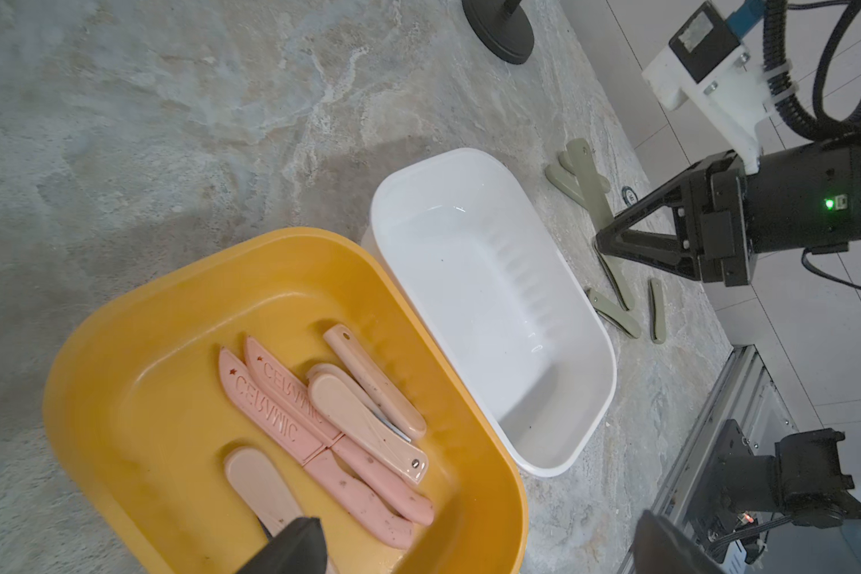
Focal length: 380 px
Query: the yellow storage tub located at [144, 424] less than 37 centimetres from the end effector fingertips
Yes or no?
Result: yes
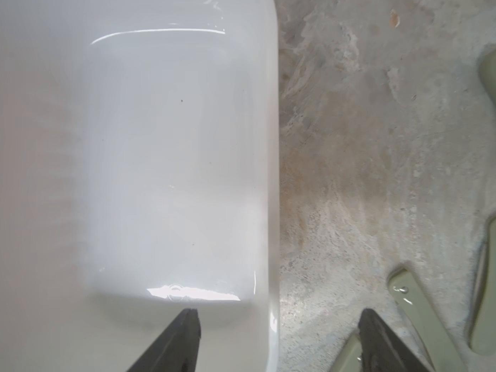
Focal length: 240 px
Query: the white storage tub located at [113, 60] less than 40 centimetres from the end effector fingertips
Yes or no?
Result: yes
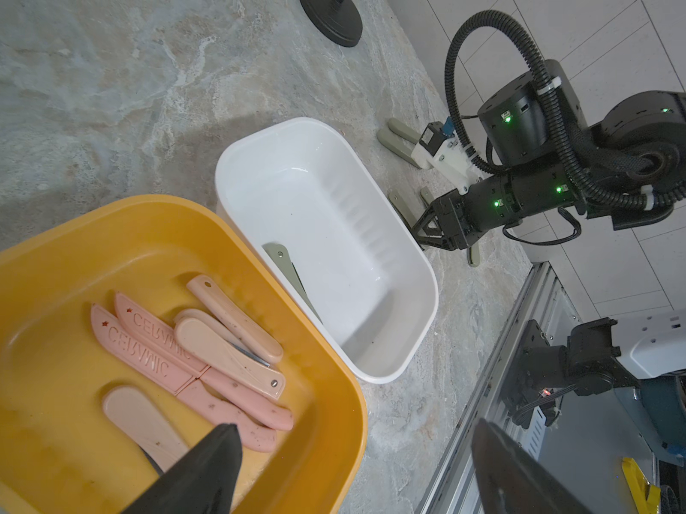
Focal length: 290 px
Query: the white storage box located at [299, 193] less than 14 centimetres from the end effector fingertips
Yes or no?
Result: no
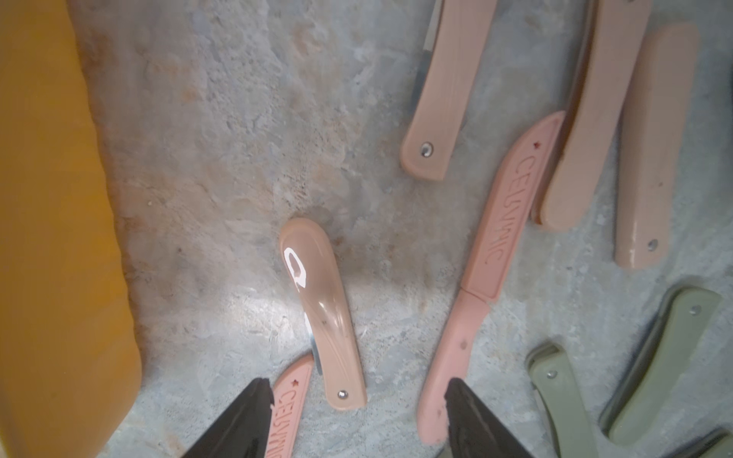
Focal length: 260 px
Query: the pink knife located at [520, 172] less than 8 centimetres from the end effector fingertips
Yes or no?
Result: no
